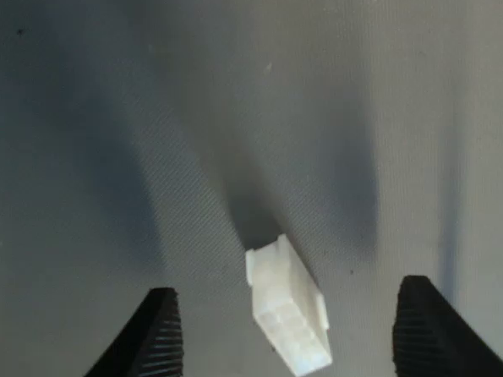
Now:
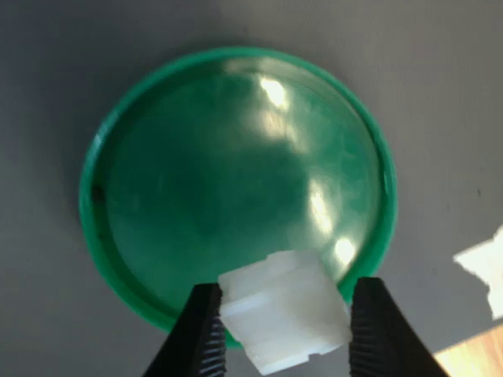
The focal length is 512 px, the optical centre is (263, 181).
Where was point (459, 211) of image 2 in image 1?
out of view
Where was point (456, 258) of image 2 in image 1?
out of view
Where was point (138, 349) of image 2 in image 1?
out of view
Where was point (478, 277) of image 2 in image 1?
out of view
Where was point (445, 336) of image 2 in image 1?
out of view
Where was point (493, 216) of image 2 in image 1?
out of view
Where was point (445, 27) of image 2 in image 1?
out of view
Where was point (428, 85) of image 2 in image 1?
out of view
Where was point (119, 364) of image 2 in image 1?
out of view
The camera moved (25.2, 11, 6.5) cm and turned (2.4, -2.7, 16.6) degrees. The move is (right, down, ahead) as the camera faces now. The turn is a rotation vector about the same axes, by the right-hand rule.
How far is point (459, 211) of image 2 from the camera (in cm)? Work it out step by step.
Same point in image 1: out of view, so can't triangulate
Depth by eye ≈ 16.9 cm
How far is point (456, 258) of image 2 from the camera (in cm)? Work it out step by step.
Same point in image 1: out of view, so can't triangulate
Depth by eye ≈ 17.5 cm
